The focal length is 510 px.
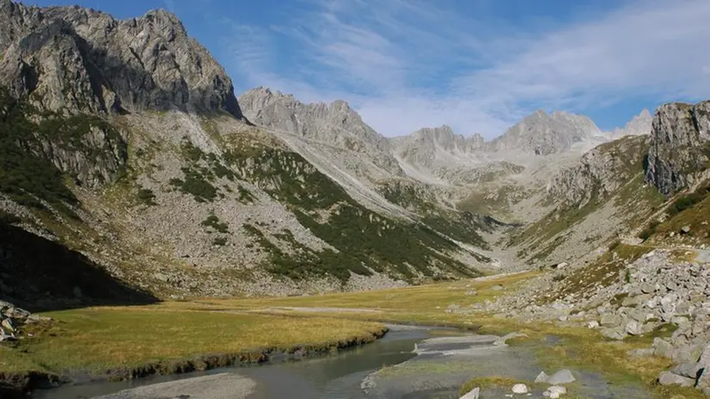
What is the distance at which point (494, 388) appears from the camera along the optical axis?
1387 inches

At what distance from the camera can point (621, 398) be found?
30.9 m

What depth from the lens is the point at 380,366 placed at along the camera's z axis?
52688mm

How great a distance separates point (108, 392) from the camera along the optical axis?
39.8 m

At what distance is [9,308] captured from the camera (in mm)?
52000

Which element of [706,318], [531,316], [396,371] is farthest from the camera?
[531,316]

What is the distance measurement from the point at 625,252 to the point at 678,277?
23.6m

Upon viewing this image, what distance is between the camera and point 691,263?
56.7 m

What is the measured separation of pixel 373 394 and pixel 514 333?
30.7 meters

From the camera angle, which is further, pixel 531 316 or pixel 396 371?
pixel 531 316

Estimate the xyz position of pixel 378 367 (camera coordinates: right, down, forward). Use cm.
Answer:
(240, 1704, 5216)

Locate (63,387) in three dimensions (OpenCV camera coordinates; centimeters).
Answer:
(-2308, 1486, 4069)

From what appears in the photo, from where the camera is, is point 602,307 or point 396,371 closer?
point 396,371

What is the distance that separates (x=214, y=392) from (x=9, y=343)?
19.6 metres

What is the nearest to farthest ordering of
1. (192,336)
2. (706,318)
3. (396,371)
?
(706,318), (396,371), (192,336)

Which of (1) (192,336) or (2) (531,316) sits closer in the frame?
(1) (192,336)

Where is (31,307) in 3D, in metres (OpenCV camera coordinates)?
(-46.48, 15.49, 73.88)

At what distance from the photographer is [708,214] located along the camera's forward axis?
7412 centimetres

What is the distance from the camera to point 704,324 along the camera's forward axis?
37500 mm

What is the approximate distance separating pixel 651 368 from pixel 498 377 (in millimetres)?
10598

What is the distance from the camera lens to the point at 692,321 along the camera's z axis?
141ft

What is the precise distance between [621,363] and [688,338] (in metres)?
5.09

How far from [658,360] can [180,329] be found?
52.6m
